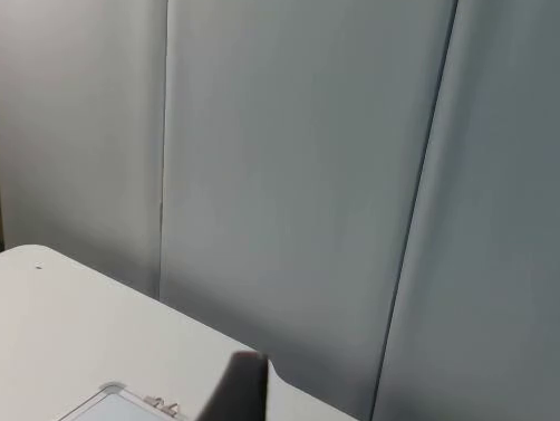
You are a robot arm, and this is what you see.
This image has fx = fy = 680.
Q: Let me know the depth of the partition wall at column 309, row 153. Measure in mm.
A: Around 832 mm
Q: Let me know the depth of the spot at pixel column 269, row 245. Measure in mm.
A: Around 922 mm
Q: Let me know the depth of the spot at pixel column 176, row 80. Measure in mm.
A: Around 926 mm
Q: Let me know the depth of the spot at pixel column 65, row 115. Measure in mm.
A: Around 1087 mm
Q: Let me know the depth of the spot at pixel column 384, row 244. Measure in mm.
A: Around 810 mm
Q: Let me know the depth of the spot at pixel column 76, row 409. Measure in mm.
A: Around 791 mm
